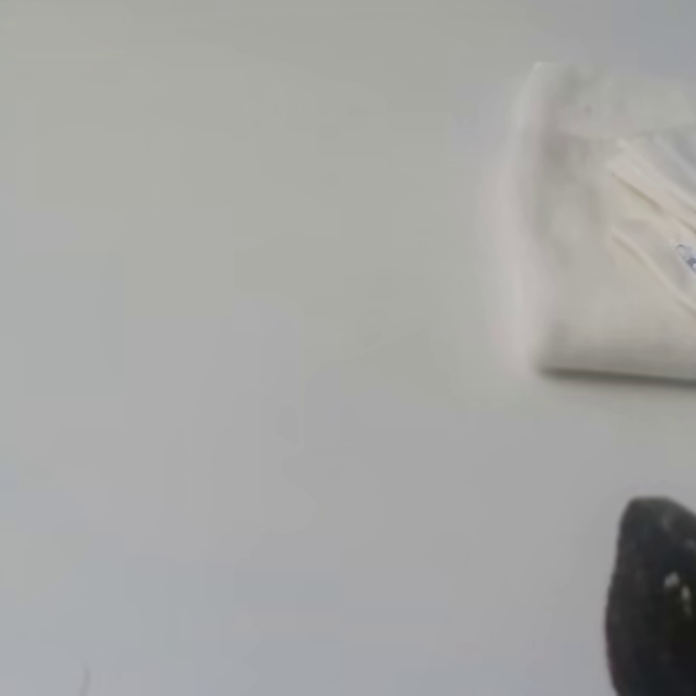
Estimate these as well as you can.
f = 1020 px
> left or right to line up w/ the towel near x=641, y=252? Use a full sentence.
The lateral correction needed for the towel near x=641, y=252 is to the right.
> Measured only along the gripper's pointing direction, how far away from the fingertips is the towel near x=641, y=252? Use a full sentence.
Along where the gripper points, the separation between its tips and the towel near x=641, y=252 is 33.8cm.
